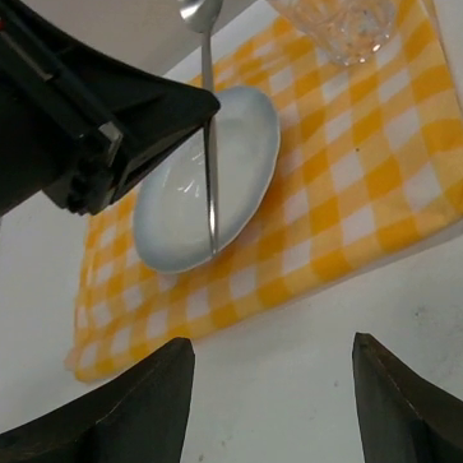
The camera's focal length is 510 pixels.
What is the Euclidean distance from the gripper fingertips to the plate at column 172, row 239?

Something like 32.5 centimetres.

